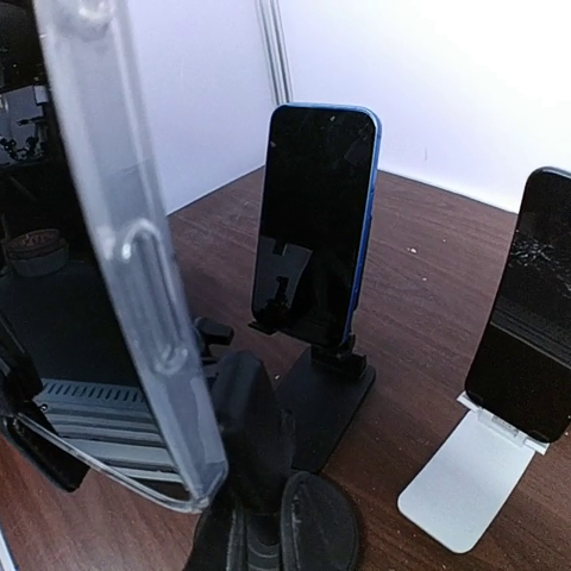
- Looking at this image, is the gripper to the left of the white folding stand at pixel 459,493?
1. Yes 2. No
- 1
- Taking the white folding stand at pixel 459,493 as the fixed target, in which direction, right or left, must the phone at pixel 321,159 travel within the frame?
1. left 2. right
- 2
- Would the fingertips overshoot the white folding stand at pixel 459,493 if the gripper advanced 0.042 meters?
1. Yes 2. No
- 2
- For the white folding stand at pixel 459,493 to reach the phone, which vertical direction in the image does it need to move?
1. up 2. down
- 1
